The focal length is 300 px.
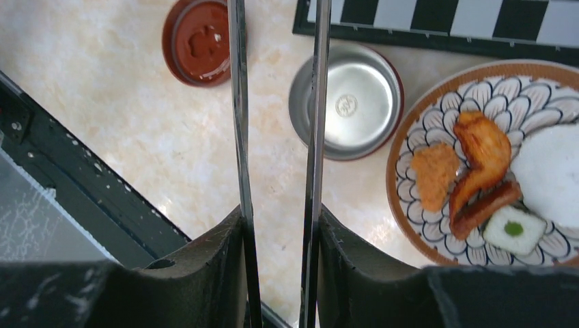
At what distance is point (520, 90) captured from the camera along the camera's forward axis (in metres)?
0.268

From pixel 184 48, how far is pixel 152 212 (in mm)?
242

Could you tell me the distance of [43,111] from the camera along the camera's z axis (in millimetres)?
494

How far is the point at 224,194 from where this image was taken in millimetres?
402

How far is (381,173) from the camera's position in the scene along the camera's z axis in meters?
0.335

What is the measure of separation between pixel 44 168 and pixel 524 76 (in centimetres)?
68.1

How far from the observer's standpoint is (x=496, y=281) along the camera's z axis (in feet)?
0.108

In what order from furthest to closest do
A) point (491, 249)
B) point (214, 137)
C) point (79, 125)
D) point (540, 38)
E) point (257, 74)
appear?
point (79, 125), point (214, 137), point (257, 74), point (491, 249), point (540, 38)

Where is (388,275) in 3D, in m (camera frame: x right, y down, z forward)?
(0.021, 0.023, 0.062)

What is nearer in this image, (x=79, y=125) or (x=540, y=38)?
(x=540, y=38)

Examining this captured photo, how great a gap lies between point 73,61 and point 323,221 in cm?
53.2

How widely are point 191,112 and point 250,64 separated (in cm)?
10.7

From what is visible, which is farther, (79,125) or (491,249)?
(79,125)

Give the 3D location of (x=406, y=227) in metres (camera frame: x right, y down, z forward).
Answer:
(0.119, 0.063, 0.299)

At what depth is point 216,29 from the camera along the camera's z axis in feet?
1.211

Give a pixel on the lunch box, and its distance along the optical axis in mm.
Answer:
[356, 102], 329 mm

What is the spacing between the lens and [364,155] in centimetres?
30.4

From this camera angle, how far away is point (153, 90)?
1.377 feet

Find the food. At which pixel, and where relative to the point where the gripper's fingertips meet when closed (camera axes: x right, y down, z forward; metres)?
[481, 154], offset (0.184, -0.032, 0.127)

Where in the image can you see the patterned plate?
[394, 185]
